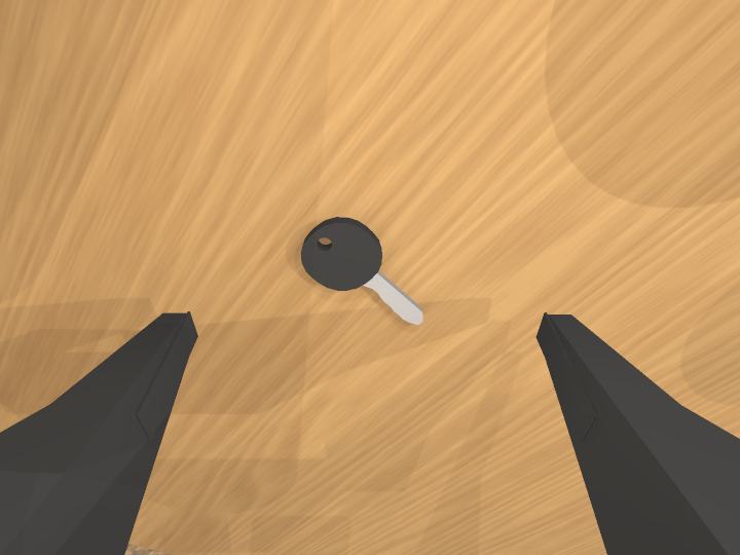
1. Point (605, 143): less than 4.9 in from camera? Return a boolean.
True
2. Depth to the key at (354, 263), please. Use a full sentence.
The camera depth at the key at (354, 263) is 4.5 in.
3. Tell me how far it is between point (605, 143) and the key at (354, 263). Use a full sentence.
A string stretched from point (605, 143) to the key at (354, 263) would measure 2.7 in.
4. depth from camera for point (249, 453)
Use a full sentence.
The distance between the lens and point (249, 453) is 6.8 in.
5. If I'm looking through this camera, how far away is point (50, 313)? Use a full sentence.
Point (50, 313) sits 5.0 in from the camera.
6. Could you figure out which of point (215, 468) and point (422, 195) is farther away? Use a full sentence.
Comparing point (215, 468) with point (422, 195), the object at greater depth is point (215, 468).
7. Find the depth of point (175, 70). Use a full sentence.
Seen from the camera, point (175, 70) lies at a depth of 3.5 in.
